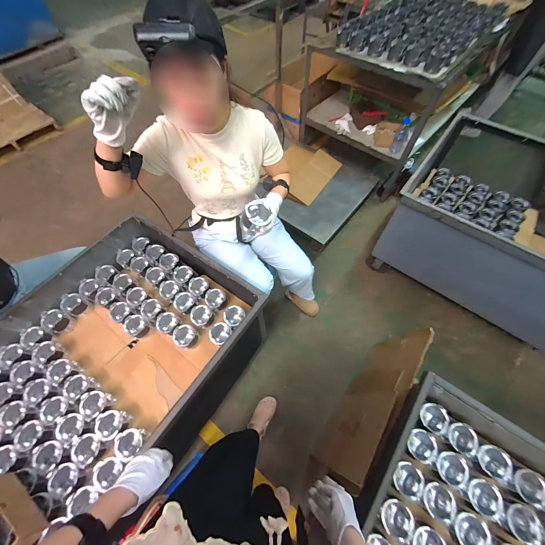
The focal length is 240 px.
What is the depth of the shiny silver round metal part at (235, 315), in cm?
100.2
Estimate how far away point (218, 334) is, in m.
0.944
